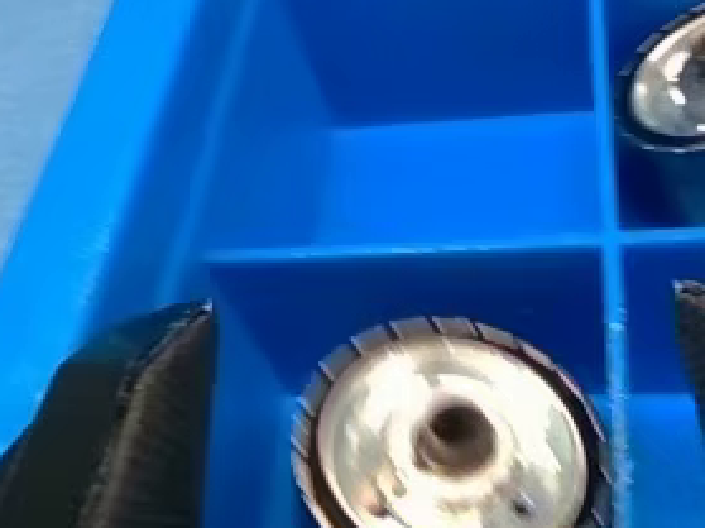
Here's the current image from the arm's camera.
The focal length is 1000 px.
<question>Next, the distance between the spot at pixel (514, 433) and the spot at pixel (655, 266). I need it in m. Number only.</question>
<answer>0.026</answer>
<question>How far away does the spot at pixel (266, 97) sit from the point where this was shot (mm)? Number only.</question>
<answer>147</answer>
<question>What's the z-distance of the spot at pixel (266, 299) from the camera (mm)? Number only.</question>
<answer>127</answer>
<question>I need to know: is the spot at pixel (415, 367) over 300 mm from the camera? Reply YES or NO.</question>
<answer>NO</answer>
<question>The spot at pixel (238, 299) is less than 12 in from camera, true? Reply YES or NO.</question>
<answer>YES</answer>
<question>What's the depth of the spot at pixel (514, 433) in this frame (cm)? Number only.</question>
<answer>11.1</answer>
